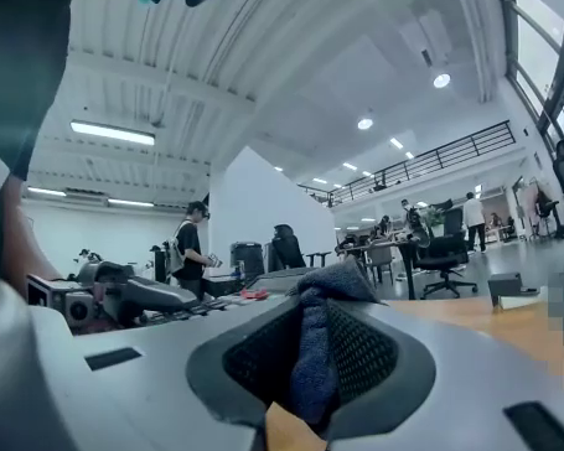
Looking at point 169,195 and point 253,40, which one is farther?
point 169,195

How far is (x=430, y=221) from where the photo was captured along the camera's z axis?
1.254 metres

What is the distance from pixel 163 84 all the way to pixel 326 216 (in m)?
5.214

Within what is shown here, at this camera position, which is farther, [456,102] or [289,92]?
[456,102]

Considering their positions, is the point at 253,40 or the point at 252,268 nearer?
the point at 253,40

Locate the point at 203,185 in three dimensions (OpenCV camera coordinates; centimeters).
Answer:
(-195.1, -96.4, 451.5)

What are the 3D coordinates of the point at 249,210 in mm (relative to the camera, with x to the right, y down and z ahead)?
(-693, -326, 4029)

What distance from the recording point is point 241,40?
1298 millimetres

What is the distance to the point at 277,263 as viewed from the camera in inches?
155.30

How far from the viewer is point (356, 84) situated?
4.109 metres

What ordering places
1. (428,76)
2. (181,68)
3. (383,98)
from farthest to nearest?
1. (383,98)
2. (428,76)
3. (181,68)

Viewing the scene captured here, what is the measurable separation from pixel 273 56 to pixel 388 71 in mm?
4234

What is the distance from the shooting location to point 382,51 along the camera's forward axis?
9.779ft

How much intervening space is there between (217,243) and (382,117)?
21.169 ft

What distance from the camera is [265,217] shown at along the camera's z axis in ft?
14.060

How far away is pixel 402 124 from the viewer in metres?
5.221

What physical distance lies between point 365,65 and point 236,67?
155.98 inches

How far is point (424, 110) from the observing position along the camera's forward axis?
14.679 ft

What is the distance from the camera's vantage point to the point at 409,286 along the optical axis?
1328mm

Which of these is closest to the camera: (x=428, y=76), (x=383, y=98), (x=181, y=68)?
(x=181, y=68)

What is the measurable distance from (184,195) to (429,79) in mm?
7788

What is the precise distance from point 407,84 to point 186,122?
18.981 feet

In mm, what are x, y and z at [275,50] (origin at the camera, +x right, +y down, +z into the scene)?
(-134, -1718, 1416)
